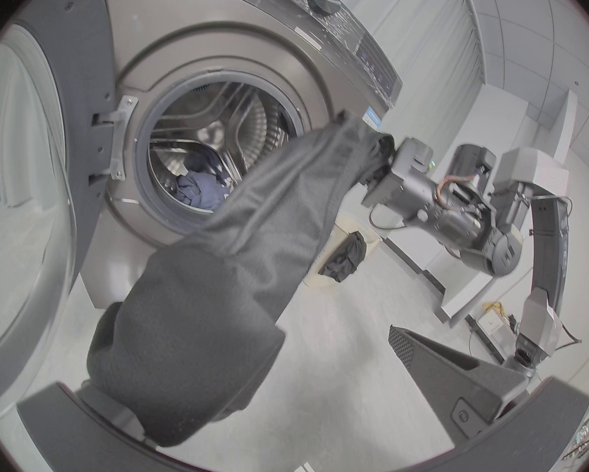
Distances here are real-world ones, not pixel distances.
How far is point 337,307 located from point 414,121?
1569mm

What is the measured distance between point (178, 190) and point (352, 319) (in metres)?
0.91

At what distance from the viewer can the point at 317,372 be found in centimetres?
51.7

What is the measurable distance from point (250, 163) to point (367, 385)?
958mm

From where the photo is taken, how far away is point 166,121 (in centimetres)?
39.2

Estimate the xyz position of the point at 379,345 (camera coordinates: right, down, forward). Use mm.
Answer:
(419, 545, 742)

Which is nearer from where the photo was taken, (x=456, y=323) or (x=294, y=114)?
(x=294, y=114)

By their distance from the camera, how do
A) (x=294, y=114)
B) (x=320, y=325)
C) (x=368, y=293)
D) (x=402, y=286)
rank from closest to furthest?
(x=294, y=114) < (x=320, y=325) < (x=368, y=293) < (x=402, y=286)

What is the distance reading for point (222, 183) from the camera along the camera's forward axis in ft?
2.07

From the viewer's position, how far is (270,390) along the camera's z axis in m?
0.41

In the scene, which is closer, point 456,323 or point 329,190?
point 329,190

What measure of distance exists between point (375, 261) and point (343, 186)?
1.69 metres

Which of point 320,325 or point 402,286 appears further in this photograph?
point 402,286

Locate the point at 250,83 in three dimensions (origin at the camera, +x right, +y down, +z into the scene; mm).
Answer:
(-69, -236, 223)

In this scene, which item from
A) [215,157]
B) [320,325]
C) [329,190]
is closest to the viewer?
[329,190]

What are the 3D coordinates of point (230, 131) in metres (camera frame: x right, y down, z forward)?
(-0.198, -0.320, 0.487)

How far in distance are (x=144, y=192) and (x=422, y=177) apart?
0.40 metres

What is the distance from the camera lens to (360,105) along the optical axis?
323 mm

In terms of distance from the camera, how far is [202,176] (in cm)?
45.4

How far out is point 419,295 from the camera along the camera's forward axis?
1.51 m

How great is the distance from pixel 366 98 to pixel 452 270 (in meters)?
2.63

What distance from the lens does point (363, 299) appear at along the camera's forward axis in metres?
1.01

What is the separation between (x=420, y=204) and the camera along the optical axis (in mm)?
160
